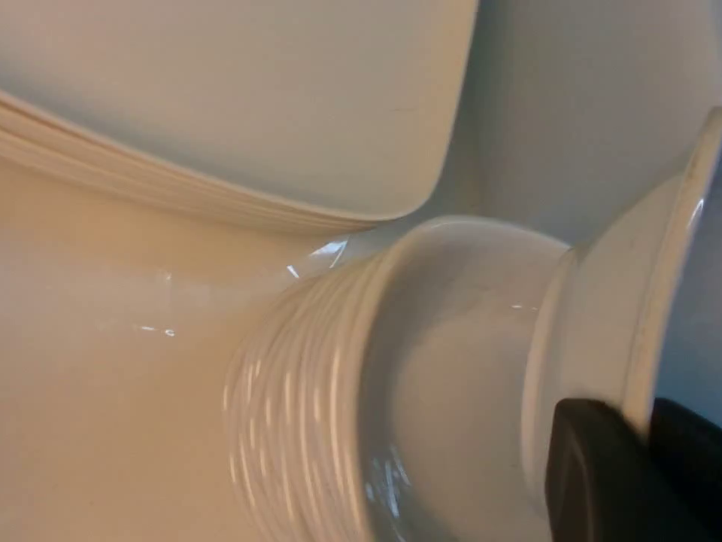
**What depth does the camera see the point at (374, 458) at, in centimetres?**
19.1 cm.

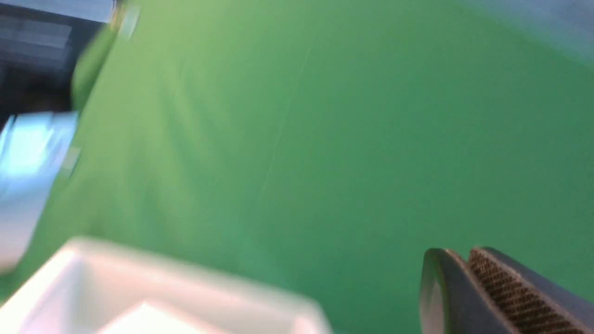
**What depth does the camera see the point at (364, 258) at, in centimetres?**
72.4 cm.

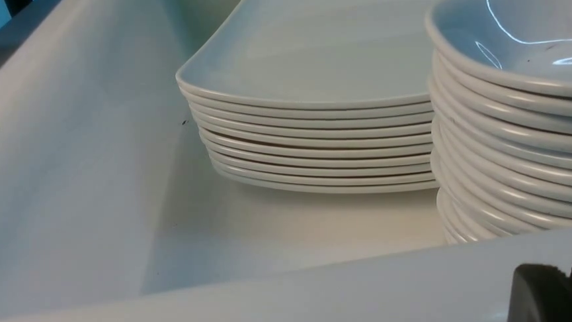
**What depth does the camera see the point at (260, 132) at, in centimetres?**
37.1 cm.

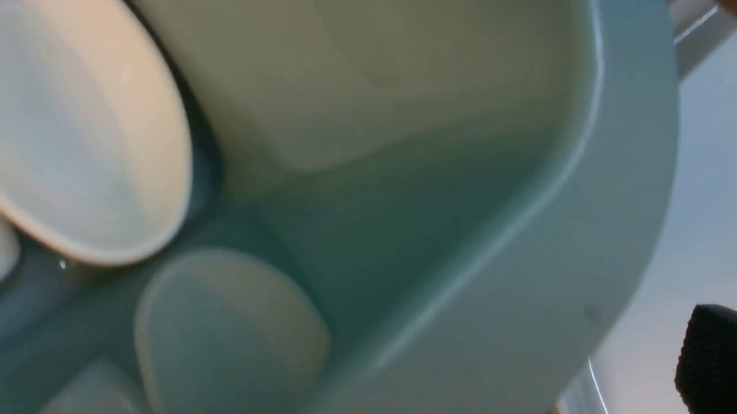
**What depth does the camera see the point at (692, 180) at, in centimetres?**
19.0 cm.

